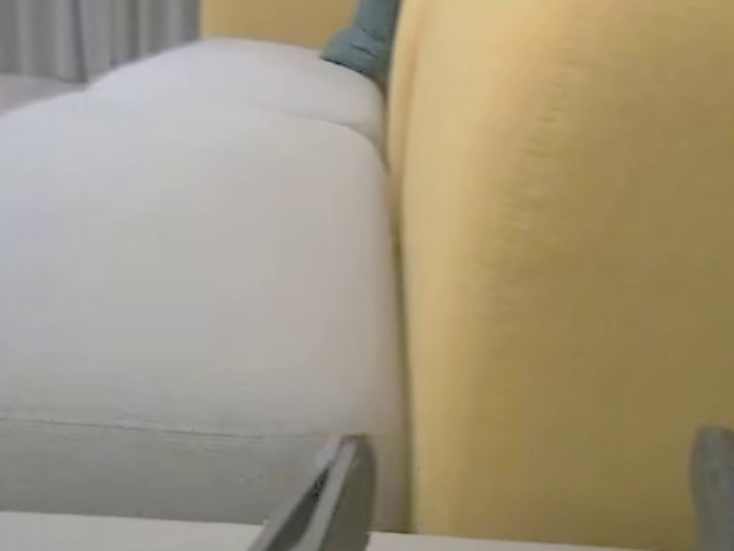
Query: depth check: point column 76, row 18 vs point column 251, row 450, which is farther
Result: point column 76, row 18
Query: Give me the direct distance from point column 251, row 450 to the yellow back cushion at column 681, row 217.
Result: 0.308 m
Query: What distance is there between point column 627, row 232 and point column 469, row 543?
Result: 0.183 m
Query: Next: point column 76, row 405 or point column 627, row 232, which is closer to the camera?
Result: point column 627, row 232
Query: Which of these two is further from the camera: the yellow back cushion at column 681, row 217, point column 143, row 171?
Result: point column 143, row 171
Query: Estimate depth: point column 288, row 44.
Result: 2.674 m
